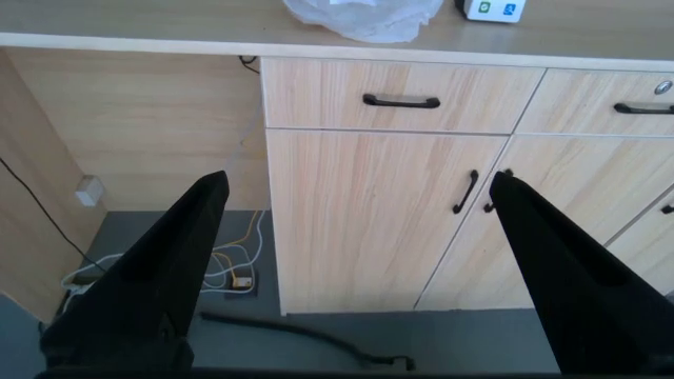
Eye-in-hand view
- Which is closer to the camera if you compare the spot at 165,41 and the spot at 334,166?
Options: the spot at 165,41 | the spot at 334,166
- the spot at 165,41
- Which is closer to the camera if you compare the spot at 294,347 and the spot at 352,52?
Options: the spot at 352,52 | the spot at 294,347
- the spot at 352,52
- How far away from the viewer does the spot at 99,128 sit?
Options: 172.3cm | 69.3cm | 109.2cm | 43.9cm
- 109.2cm
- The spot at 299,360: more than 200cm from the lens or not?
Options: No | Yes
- No
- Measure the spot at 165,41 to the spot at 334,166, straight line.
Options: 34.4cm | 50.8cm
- 34.4cm
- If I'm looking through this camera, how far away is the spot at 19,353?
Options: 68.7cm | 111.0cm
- 111.0cm
